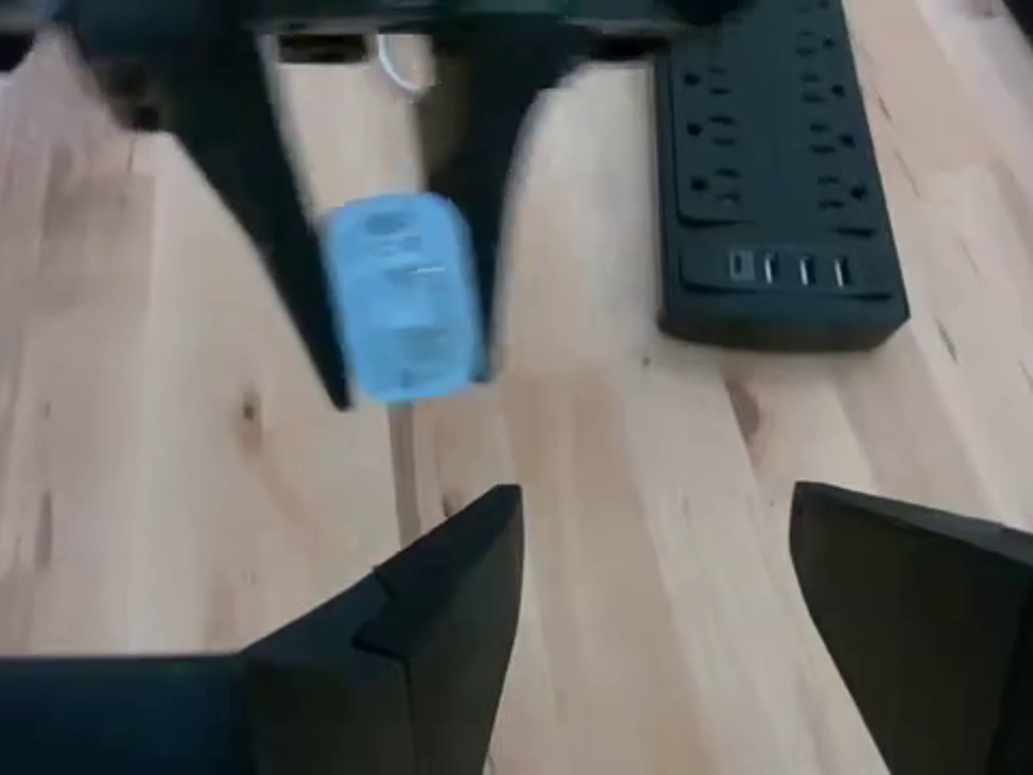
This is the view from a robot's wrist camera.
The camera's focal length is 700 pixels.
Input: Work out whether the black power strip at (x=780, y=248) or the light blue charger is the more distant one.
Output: the black power strip
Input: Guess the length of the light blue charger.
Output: 43 mm
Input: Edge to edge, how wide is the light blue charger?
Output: 29 mm
